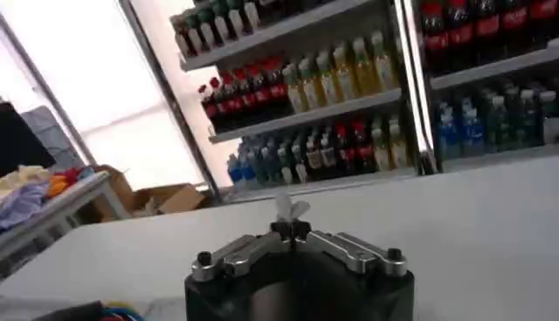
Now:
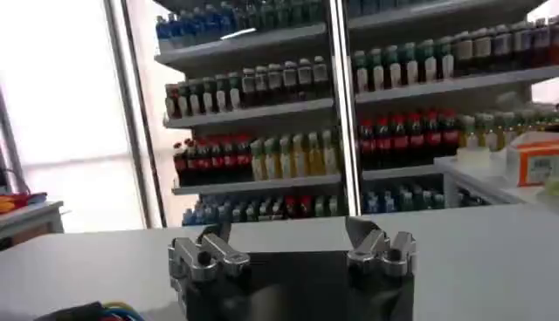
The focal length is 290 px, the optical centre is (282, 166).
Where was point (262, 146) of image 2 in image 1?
[297, 70]
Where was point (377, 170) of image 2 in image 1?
[452, 74]
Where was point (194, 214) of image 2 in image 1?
[238, 159]
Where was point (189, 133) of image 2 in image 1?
[214, 71]
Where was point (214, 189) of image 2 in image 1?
[253, 130]
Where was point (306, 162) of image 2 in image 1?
[353, 80]
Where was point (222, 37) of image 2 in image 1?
out of view
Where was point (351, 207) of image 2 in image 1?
[418, 127]
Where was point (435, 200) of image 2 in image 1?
[540, 100]
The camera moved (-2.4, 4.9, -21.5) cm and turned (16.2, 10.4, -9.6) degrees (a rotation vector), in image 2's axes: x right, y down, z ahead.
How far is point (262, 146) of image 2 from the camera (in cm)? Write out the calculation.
Same point in image 1: (297, 70)
Lens distortion: small
Without the rotation = (297, 70) rotated by (-16.2, -10.4, 9.6) degrees = (253, 154)
Shift in x = 253 - 262 = -9 px, too small to triangulate
Depth ~ 146.3 cm
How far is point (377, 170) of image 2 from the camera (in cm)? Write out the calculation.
Same point in image 1: (452, 74)
Lens distortion: small
Without the rotation = (452, 74) rotated by (-16.2, -10.4, 9.6) degrees = (388, 184)
Shift in y = 184 - 170 = 14 px
Pixels from centre = 184 - 166 = 18 px
Depth = (focal length * move down - pixels from centre * move ahead) / shift = (290 * 4.9 - 18 * (-21.5)) / 14 = (1421 - (-387)) / 14 = 1808 / 14 = 129.1 cm
